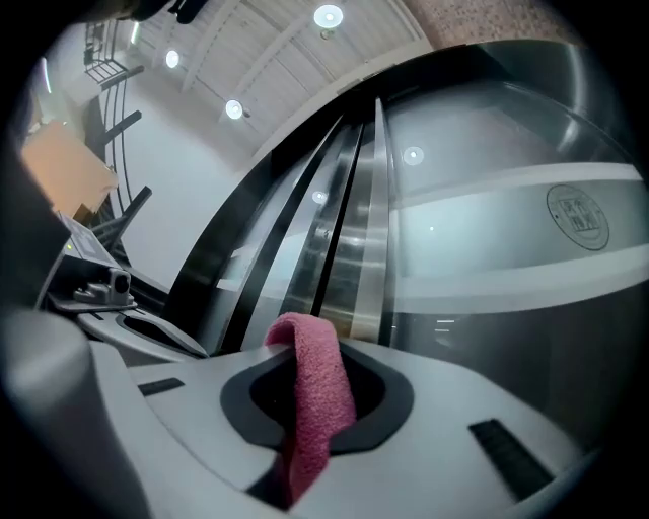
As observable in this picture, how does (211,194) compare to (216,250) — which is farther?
(211,194)

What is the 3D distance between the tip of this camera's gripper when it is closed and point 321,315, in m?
0.127

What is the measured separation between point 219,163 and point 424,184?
503.2cm

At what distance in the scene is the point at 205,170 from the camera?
308.7 cm

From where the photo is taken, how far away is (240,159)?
3.810 meters

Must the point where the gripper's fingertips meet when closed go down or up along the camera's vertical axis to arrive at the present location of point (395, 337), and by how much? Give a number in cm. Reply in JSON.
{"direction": "down", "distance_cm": 4.5}

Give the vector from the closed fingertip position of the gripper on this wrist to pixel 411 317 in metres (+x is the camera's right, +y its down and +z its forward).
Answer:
(0.117, 0.021, 0.061)

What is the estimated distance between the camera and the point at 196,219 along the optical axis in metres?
2.945

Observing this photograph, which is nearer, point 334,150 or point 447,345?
point 447,345

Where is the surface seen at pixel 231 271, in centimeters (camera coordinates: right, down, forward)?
(-45.6, 6.2, 69.7)

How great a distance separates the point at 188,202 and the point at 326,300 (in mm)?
4349

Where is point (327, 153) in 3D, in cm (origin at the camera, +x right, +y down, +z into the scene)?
(1.6, -40.4, 51.8)

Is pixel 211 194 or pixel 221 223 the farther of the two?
pixel 211 194

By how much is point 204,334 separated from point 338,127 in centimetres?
119.5

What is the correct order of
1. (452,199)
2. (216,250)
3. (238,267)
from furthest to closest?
(216,250)
(238,267)
(452,199)

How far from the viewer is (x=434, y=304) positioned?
158 millimetres

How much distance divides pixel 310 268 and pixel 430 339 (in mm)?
228

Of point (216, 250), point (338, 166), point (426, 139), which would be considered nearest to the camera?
point (426, 139)

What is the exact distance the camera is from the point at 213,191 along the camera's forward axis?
3255 mm

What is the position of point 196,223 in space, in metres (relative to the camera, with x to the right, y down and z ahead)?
(-2.978, -0.831, 2.944)

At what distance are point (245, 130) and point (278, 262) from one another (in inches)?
213.58

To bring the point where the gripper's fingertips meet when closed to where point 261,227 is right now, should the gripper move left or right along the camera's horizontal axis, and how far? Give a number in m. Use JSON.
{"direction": "left", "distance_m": 0.300}

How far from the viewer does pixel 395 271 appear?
21.2 cm

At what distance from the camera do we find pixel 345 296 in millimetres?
222

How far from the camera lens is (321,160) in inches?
19.14

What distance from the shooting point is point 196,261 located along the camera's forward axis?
754mm

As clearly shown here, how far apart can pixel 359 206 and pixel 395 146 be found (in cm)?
29.3
